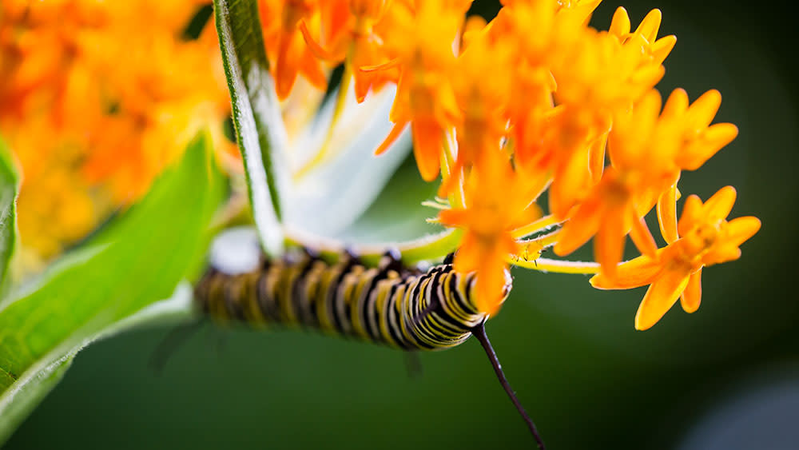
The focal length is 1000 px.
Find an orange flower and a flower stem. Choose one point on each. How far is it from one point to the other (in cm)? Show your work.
Orange flower: pixel (644, 173), depth ≈ 7.7 cm
Flower stem: pixel (557, 265), depth ≈ 8.5 cm
Gap across the image ≈ 0.9 cm
Depth gap = 8.5 − 7.7 = 0.8 cm
Straight-line distance = √(gap across the image² + depth gap²) = √(0.9² + 0.8²) = 1.2 cm
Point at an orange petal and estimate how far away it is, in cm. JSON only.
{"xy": [610, 241], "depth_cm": 7.8}
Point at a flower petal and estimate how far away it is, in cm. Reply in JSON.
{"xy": [630, 274], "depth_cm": 8.4}
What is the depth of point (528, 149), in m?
0.08
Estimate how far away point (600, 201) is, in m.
0.08
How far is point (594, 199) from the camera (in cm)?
7.8
